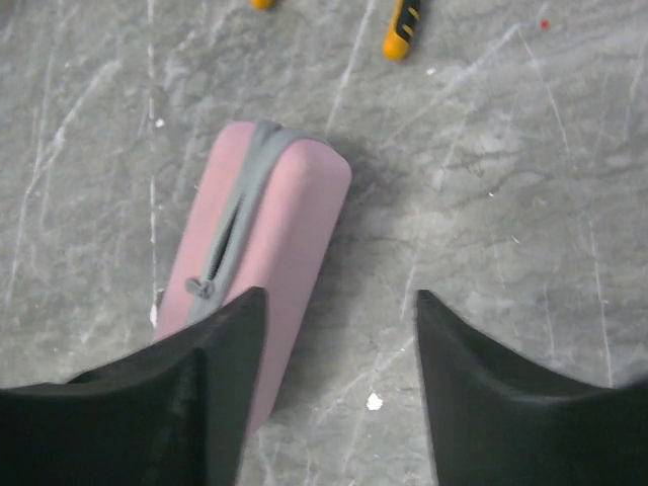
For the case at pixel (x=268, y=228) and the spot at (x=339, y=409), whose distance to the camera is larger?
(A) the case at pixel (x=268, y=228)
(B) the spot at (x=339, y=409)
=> B
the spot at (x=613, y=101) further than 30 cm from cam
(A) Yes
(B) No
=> B
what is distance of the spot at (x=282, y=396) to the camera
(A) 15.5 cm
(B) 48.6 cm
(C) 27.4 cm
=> C
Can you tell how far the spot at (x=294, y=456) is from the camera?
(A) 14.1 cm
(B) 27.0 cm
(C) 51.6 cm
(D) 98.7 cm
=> B
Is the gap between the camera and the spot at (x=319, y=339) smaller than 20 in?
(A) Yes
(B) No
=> A
